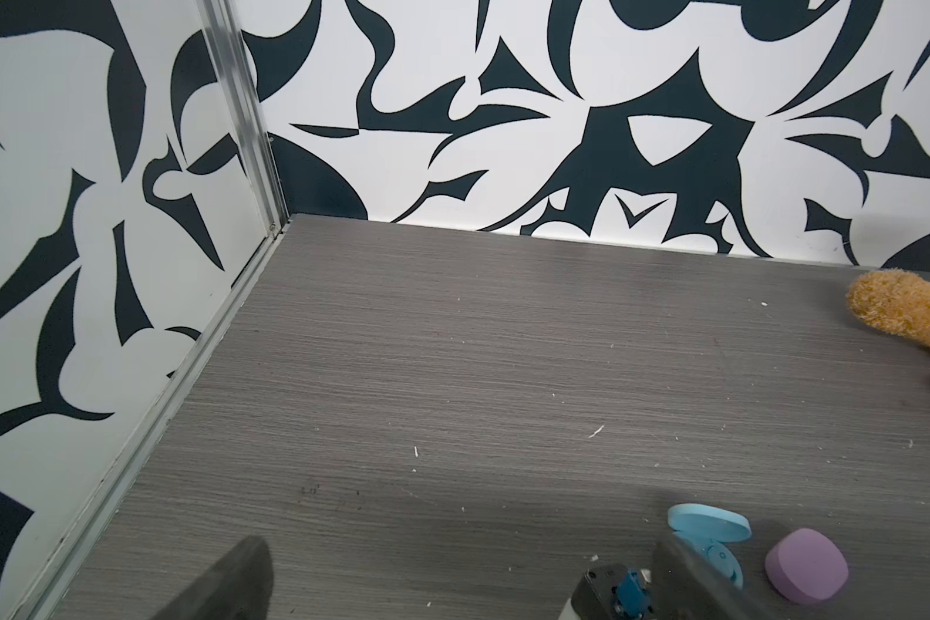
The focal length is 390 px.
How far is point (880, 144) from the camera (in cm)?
56.3
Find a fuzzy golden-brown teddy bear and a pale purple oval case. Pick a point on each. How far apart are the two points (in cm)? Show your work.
Fuzzy golden-brown teddy bear: at (905, 306), depth: about 49.3 cm
Pale purple oval case: at (807, 568), depth: about 30.7 cm
Offset in the image plane: about 35.7 cm
Depth offset = 49.3 - 30.7 = 18.6 cm
Straight-line distance = sqrt(offset in the image plane^2 + depth offset^2) = sqrt(35.7^2 + 18.6^2) = 40.3 cm
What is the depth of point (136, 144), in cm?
40.1
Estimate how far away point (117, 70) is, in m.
0.37
